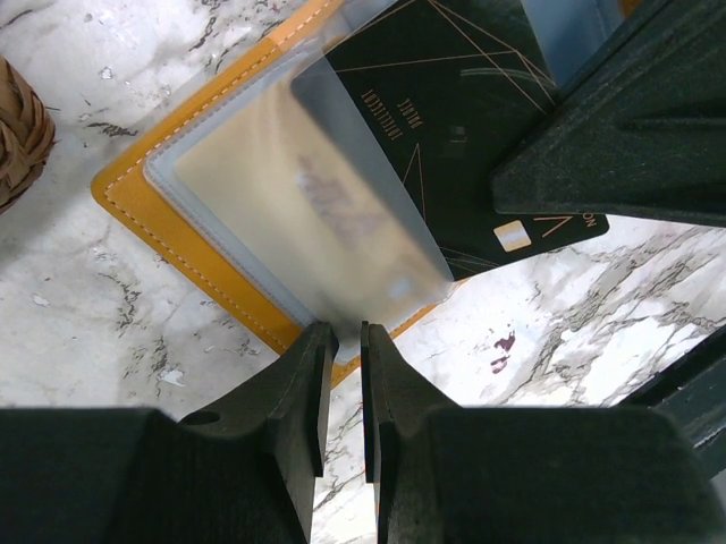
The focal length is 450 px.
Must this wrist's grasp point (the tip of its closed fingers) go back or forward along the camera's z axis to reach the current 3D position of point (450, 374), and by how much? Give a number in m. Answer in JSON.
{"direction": "forward", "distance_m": 0.041}

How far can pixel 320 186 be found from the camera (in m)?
0.125

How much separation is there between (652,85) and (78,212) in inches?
5.51

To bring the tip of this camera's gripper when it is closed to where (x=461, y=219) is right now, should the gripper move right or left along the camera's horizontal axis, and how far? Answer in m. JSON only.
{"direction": "right", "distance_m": 0.036}

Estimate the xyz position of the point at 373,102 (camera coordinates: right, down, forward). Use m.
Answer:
(0.002, -0.045, 0.114)

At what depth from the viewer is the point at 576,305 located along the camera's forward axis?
19.7cm

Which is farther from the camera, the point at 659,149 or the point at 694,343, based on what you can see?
the point at 694,343

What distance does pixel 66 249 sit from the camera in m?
0.120

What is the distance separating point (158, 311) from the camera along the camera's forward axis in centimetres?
13.6

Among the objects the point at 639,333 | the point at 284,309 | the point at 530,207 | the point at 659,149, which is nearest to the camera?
the point at 659,149

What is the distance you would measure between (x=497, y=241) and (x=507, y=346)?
7.1 cm

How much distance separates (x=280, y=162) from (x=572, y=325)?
0.153 m

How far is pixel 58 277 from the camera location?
12.2cm

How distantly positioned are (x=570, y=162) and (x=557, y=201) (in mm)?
11

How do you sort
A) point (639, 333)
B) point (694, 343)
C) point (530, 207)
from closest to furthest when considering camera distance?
point (530, 207)
point (639, 333)
point (694, 343)

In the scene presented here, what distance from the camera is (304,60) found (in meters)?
0.111

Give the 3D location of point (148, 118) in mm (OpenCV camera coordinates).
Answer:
(-56, -41, 113)

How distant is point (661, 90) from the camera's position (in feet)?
0.297

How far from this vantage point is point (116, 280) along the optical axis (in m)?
0.128

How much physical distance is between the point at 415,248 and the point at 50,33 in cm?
10.7

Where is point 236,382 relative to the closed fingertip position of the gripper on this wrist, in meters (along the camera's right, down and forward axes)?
(-0.039, 0.018, 0.008)

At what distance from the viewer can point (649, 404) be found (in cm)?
25.8

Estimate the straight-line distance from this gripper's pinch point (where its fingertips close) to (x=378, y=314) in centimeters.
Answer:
1.3

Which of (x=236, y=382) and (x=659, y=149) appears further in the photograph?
(x=236, y=382)

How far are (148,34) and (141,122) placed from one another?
0.82 inches

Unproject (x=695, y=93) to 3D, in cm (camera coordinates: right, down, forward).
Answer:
(6.6, -3.7, 8.9)
